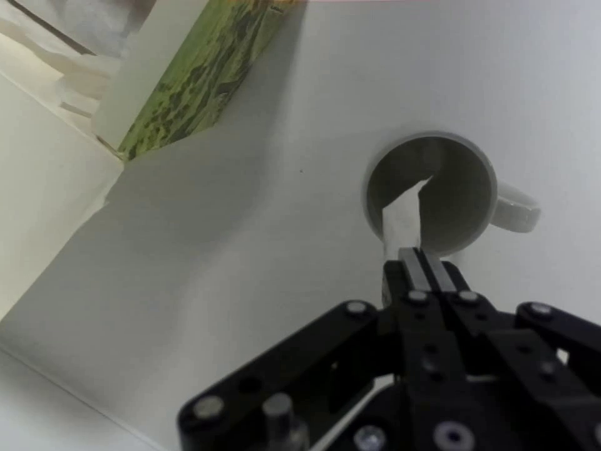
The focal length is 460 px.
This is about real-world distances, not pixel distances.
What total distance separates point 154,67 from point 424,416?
0.192m

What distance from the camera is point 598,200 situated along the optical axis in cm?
32.0

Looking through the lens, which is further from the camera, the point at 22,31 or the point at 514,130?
the point at 514,130

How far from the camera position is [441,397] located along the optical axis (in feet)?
0.271

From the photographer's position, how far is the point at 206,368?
1.471 feet

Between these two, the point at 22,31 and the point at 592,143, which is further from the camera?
the point at 592,143

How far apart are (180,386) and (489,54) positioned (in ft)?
1.318

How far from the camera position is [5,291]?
0.735ft

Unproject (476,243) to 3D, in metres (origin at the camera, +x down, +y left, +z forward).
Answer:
(0.015, -0.139, 0.351)

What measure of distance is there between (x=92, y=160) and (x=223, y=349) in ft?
0.827

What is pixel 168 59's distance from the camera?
21.2cm

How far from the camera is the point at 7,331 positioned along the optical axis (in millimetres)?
472

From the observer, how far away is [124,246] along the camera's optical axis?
412 millimetres

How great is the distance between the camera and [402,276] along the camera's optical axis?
155mm

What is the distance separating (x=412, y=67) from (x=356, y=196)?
103 mm

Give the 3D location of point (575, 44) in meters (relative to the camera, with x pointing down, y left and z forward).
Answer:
(-0.119, -0.180, 0.287)

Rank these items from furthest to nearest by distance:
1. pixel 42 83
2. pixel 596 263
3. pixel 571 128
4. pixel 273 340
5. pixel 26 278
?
pixel 273 340 > pixel 596 263 > pixel 571 128 > pixel 42 83 > pixel 26 278

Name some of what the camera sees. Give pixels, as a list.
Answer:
- bag (402, 222)
